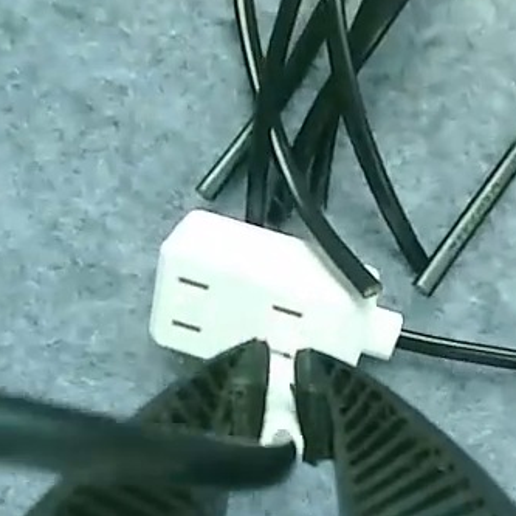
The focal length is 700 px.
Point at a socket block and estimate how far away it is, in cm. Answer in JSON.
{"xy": [236, 285], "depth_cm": 15.2}
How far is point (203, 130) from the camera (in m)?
0.18
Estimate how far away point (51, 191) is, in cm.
18.0
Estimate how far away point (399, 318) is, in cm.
16.2
